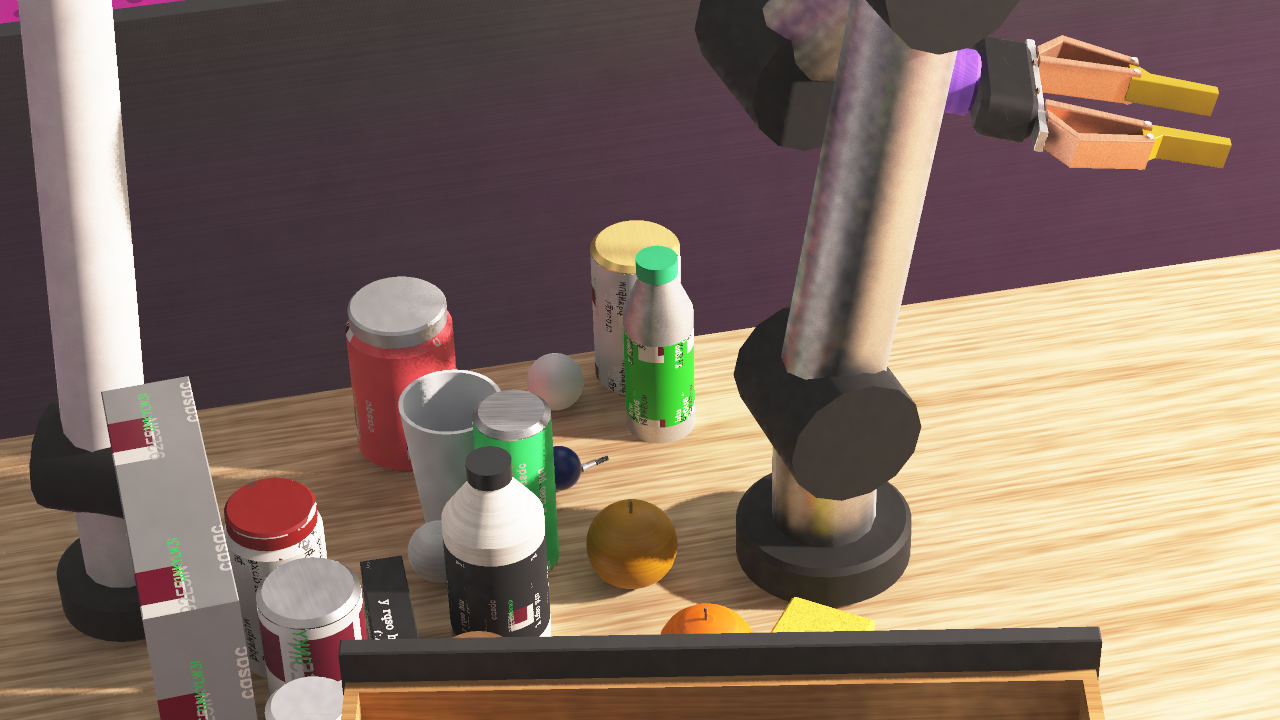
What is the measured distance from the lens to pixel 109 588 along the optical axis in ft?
6.115

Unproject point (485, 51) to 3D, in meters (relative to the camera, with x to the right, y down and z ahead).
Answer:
(-0.124, -0.248, 2.216)

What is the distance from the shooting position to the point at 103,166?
170.7 centimetres

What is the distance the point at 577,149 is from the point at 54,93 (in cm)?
68.5

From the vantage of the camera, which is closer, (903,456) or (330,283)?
(903,456)

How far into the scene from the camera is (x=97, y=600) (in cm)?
185.5

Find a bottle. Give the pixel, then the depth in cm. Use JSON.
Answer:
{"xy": [659, 350], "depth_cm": 197.5}

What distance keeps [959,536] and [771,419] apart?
200mm

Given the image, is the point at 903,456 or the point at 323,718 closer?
the point at 323,718

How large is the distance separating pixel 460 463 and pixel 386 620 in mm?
153

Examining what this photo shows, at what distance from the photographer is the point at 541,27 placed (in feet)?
7.261

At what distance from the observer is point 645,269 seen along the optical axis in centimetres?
194.7

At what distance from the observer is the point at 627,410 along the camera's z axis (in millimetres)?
2031

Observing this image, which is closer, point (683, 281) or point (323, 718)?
point (323, 718)

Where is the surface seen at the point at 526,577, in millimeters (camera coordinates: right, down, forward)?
(-74, 142, 1805)

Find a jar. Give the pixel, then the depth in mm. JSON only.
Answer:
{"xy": [393, 357], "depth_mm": 1938}

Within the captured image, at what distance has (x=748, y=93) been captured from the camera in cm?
176.2

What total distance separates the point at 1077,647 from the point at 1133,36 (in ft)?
3.169

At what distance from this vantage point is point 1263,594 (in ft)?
6.174
